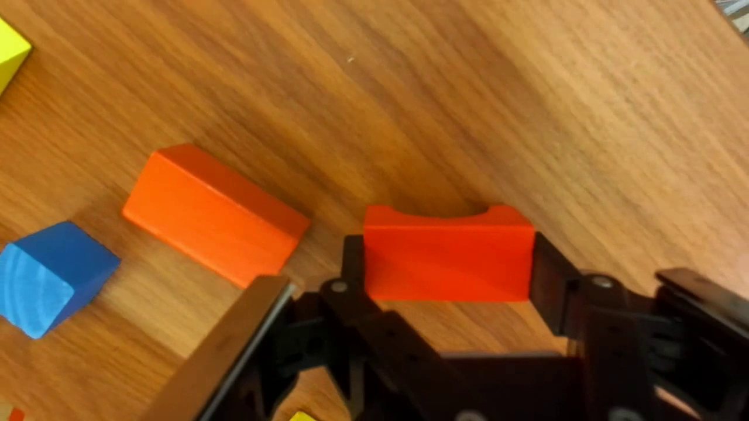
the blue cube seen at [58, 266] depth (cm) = 16.4
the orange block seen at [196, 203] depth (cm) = 15.1
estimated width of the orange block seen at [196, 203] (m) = 0.036
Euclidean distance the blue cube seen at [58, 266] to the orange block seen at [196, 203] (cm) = 6.4
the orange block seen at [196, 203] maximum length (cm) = 5.8
